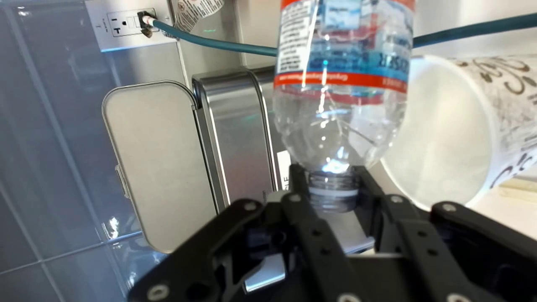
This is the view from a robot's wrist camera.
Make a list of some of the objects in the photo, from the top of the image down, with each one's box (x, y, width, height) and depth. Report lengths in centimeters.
- white electrical outlet: [85, 0, 91, 52], 44.1 cm
- green power cord: [153, 13, 384, 44], 18.8 cm
- white paper cup: [381, 55, 156, 156], 14.6 cm
- stainless steel container: [103, 67, 268, 186], 37.2 cm

